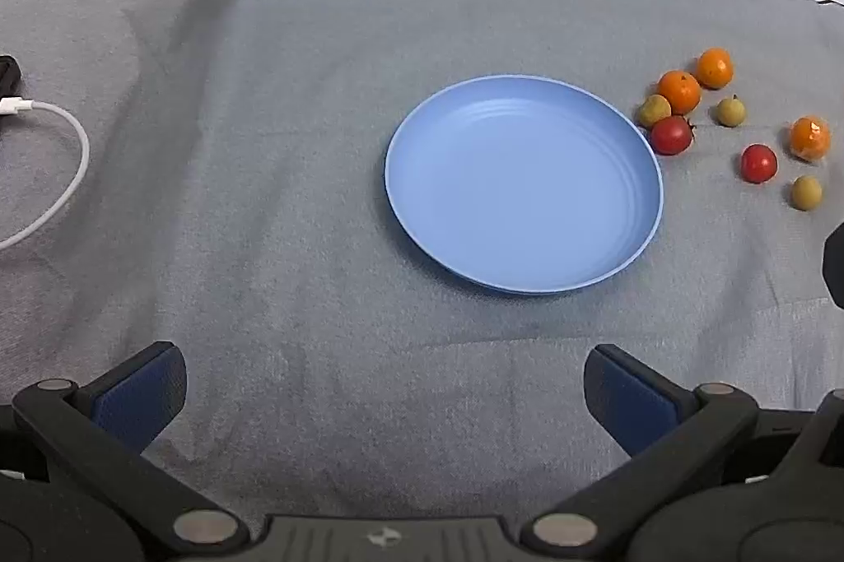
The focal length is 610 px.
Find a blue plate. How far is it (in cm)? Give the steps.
Position in the image: (519, 180)
Edges: (384, 172), (662, 197)
Size in the image = sqrt((662 - 384)**2 + (197 - 172)**2) = 279 px
Real size ~ 19.7 cm
Depth = focal length * real size / size in the image = 610 * 19.7 / 279 = 43.1 cm
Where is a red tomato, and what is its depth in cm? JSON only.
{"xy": [757, 161], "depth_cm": 41.6}
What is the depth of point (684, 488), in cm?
6.8
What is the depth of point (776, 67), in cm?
50.1
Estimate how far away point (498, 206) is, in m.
0.42
